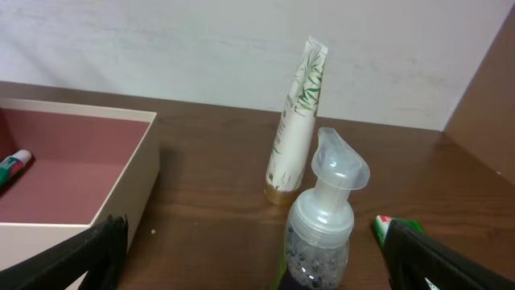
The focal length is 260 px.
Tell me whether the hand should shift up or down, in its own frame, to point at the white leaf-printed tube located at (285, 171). It's down in the gripper's frame.
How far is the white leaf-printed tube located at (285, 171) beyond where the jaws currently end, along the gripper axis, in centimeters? Approximately 21.1 centimeters.
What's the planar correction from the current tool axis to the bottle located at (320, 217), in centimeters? Move 4.1 centimeters to the right and 4.0 centimeters down.
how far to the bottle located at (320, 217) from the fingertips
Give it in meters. The gap is 0.084 meters.
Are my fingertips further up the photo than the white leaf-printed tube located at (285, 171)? No.
